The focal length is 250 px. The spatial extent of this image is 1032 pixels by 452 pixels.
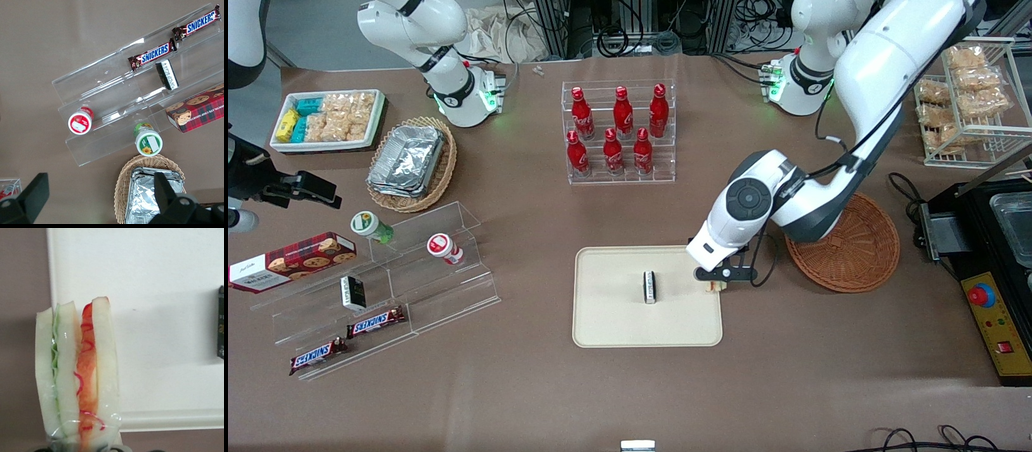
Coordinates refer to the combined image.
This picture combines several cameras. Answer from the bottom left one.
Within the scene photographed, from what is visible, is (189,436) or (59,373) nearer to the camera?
(59,373)

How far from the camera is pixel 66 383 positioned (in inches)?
4.80

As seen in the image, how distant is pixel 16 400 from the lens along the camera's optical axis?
275mm

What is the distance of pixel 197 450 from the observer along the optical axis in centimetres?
29.1

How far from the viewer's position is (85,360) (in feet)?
0.412

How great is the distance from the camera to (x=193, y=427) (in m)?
0.285

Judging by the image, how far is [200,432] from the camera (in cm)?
28.7

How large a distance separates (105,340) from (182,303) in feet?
0.512

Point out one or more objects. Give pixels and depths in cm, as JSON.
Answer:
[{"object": "sandwich", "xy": [76, 375], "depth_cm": 12.3}]

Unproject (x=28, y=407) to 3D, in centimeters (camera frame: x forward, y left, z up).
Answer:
(27.7, 9.6, -7.7)

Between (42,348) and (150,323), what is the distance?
151 millimetres

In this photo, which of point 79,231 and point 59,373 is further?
point 79,231

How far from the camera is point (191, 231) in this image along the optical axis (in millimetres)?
246

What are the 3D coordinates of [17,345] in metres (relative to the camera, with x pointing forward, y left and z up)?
(0.264, 0.101, -0.006)

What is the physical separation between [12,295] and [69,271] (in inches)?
2.49

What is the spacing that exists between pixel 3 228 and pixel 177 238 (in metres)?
0.170

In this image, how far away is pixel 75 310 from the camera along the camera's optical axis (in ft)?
0.507

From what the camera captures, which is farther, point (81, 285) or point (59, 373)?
point (81, 285)
